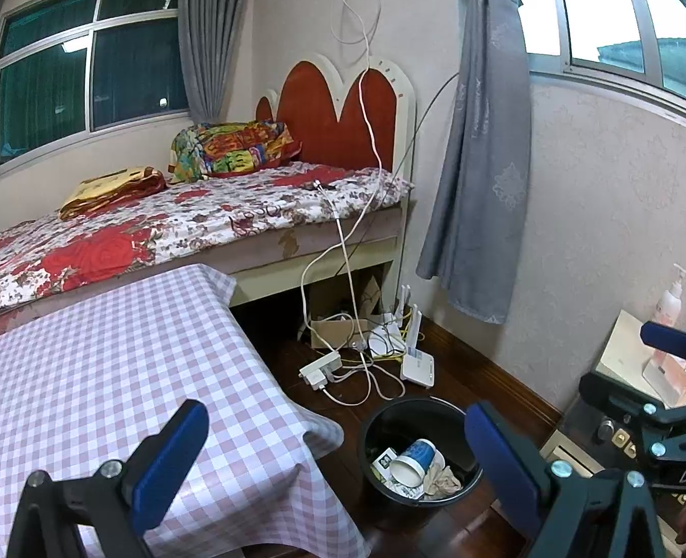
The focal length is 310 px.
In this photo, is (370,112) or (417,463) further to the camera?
(370,112)

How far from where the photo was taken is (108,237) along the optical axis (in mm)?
603

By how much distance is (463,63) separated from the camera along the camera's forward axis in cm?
59.3

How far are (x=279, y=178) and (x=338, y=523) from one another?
116.8 centimetres

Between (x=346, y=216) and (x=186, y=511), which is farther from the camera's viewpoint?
(x=346, y=216)

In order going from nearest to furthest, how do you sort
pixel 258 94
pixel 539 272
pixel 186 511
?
pixel 186 511, pixel 539 272, pixel 258 94

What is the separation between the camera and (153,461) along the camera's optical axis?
0.210 ft

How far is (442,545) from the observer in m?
0.465

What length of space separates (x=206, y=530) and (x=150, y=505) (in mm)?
257

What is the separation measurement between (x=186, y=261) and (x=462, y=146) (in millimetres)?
722

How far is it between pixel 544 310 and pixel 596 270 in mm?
199

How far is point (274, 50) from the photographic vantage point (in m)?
1.585

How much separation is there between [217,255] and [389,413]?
535 millimetres

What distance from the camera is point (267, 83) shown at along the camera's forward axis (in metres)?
1.749

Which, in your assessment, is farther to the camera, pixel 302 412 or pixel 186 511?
pixel 302 412

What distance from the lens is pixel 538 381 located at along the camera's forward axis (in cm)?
77.0

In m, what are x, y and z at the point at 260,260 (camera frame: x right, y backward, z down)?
(-0.218, -0.800, -0.052)

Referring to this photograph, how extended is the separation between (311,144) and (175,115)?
1229mm

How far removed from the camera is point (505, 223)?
2.030 feet

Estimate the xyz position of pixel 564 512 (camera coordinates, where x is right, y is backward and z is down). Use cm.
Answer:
(5.5, -4.4, 5.3)

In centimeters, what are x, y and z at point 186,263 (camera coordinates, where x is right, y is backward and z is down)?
(-36.8, -66.8, -4.3)

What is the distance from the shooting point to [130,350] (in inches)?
15.00

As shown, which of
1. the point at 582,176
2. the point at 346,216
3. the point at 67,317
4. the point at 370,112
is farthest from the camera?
the point at 370,112
